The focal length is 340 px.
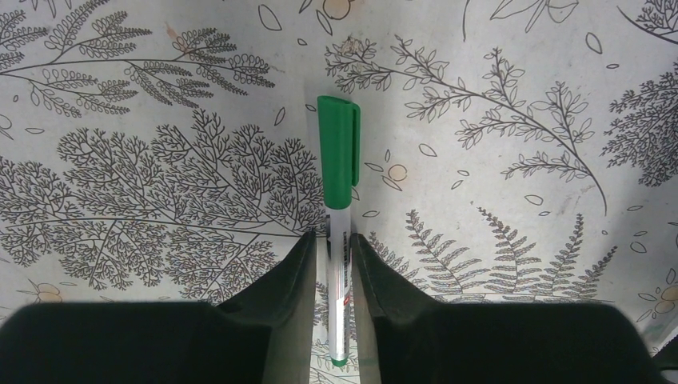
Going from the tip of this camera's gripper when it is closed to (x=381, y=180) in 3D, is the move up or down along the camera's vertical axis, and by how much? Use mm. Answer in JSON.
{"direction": "up", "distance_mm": 25}

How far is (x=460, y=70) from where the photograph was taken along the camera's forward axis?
115 millimetres

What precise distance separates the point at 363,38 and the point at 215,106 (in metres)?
0.057

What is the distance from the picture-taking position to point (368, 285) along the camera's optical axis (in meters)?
0.091

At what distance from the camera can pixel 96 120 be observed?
4.91 inches

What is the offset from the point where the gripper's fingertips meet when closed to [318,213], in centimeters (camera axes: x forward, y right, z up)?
(-0.4, -0.7, 1.1)

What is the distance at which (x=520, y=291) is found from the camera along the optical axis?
16.7 cm

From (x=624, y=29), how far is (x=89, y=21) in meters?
0.171

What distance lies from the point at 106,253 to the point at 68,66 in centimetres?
8.2

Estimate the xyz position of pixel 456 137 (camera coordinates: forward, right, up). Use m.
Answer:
(0.127, 0.043, 0.022)

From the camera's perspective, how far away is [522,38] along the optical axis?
110 mm

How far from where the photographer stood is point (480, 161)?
5.20 inches

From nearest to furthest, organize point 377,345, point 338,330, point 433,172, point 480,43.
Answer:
point 377,345 → point 480,43 → point 433,172 → point 338,330

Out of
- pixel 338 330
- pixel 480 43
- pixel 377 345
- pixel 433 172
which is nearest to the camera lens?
pixel 377 345

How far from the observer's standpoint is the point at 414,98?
12.0cm

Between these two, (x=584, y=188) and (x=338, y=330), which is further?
(x=338, y=330)

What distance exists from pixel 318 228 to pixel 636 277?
0.503ft

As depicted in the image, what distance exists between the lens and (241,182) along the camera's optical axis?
0.137 meters

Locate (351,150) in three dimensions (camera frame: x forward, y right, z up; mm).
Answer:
(124, 4, 16)

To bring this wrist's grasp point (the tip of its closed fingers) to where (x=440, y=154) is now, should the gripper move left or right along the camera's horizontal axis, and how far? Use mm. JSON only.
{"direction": "right", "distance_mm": 40}

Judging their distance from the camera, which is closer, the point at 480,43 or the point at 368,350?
the point at 368,350

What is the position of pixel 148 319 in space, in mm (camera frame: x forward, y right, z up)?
(33, -19, -12)

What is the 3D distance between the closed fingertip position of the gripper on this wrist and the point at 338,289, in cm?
2.5

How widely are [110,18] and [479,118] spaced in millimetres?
127

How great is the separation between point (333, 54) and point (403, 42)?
0.076 ft

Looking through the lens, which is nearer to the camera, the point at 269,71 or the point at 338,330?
the point at 269,71

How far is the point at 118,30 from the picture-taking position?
0.110 metres
